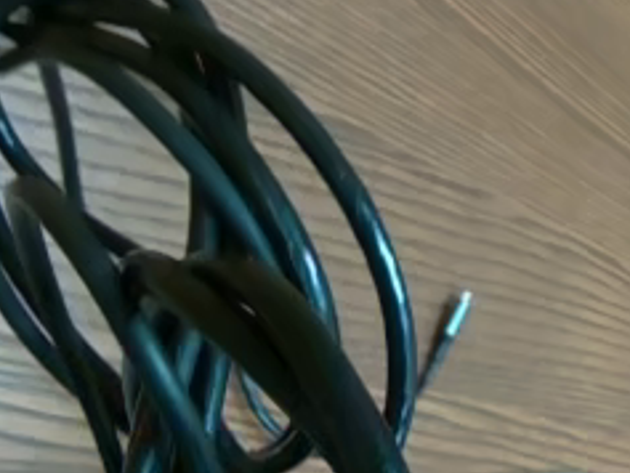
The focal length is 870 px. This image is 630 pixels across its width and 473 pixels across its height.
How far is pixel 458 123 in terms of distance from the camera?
1.586ft

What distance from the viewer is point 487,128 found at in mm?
503

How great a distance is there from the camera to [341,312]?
1.353 ft

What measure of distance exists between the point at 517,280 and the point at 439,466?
12.7 cm

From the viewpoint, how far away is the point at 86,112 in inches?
13.28

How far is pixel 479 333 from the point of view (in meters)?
0.483

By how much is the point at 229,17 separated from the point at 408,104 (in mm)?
113

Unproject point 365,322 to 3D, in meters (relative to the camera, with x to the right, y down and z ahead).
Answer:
(0.026, 0.042, 0.423)

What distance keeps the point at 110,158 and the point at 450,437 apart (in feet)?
0.769

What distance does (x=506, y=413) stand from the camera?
19.53 inches

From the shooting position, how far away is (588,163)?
576mm

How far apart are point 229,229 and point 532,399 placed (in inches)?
17.07

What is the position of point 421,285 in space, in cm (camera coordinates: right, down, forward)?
(5.7, 2.6, 45.3)

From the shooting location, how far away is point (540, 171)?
0.537 m

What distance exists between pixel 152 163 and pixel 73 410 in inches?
3.88

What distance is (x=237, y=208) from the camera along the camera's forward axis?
11.8 cm

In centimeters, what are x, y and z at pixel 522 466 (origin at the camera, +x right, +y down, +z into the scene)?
(12.5, 13.9, 50.2)

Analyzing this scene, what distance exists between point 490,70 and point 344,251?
166 millimetres
